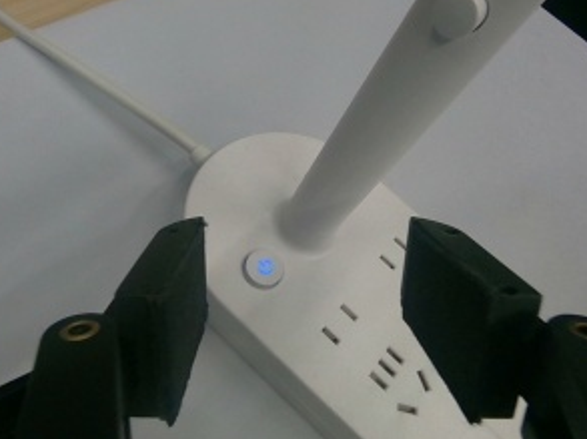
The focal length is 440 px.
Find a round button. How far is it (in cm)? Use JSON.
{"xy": [261, 265], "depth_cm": 17.0}
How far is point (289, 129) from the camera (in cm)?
24.9
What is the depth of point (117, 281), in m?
0.185
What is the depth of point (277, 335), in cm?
16.2
